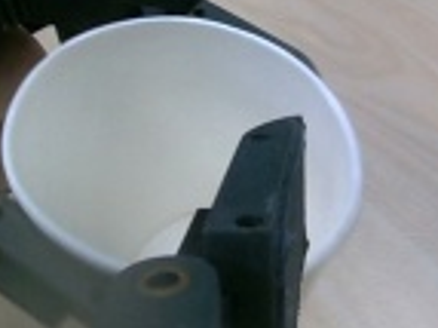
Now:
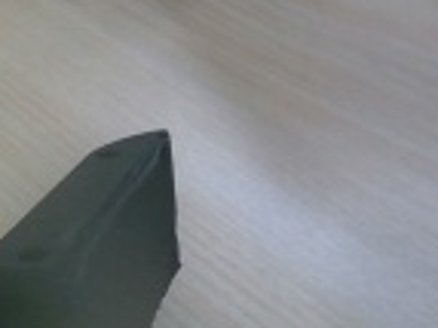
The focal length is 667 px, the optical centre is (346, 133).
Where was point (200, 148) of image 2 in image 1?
out of view
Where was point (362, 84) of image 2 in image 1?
out of view
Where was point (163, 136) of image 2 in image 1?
on the gripper
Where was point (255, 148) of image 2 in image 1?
out of view
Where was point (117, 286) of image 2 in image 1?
on the gripper
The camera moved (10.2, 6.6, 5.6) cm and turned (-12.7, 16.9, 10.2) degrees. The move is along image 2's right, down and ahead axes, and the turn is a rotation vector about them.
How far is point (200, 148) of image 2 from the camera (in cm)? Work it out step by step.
Match in image 1: out of view, so can't triangulate
Depth: about 14.9 cm
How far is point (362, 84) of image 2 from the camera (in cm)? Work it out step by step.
Match in image 1: out of view, so can't triangulate
Depth: about 15.3 cm
